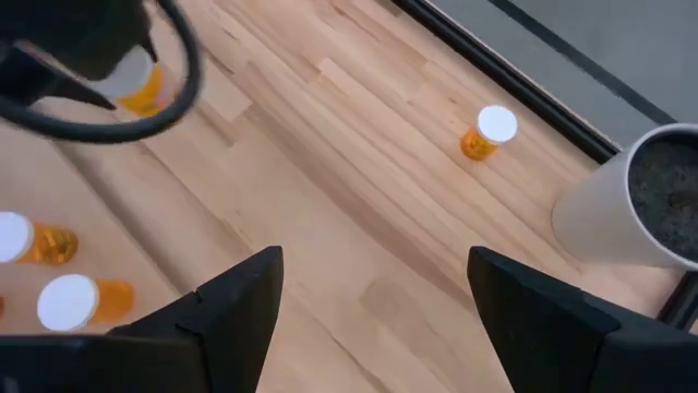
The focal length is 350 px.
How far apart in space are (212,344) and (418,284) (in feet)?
1.215

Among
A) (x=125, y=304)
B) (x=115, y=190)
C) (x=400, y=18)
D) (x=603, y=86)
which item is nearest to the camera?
(x=125, y=304)

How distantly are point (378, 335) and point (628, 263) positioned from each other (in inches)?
10.39

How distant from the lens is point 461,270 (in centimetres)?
41.4

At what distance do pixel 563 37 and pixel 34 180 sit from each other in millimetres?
1849

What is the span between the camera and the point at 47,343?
1.34 inches

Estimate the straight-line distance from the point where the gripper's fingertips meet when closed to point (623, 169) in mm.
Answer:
304

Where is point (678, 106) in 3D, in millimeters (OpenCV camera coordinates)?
(1375, -382, 1451)

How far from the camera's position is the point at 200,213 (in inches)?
16.67

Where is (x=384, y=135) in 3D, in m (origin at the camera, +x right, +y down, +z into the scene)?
(0.049, -0.081, 0.458)

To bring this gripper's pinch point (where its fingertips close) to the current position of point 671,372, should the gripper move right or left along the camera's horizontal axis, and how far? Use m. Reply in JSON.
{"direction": "right", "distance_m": 0.033}

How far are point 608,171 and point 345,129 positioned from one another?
0.944ft

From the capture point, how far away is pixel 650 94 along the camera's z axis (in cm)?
146.0

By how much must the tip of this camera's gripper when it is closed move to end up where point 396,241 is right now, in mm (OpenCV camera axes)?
(48, 32, 312)

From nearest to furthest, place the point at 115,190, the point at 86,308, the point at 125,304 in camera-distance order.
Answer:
the point at 86,308 → the point at 125,304 → the point at 115,190

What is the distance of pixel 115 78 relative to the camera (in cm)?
23.9

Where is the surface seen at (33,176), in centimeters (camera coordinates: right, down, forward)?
(-34.4, -2.5, 38.4)

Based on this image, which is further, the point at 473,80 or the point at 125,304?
the point at 473,80

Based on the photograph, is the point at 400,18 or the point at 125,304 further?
the point at 400,18

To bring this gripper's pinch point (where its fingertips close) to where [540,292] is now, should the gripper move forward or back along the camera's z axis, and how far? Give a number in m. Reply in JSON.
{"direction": "back", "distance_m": 0.035}

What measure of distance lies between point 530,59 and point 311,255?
1506mm

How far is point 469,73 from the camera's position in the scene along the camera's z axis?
486 millimetres

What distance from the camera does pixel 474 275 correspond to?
103mm

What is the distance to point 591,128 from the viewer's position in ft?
1.485

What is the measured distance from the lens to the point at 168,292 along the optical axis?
35.8cm

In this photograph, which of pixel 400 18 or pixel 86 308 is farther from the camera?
pixel 400 18

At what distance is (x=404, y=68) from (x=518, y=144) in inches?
7.23
